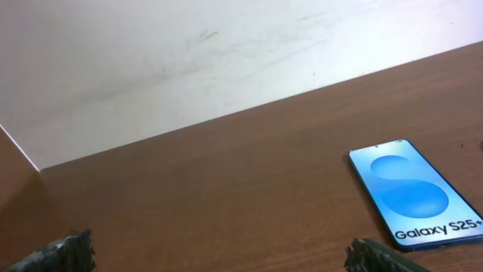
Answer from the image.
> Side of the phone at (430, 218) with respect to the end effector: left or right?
Should be right.
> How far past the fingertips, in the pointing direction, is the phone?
Close to 0.134 meters.
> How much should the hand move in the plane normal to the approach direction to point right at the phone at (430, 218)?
Move 0.190 meters to the right and 0.097 meters down.
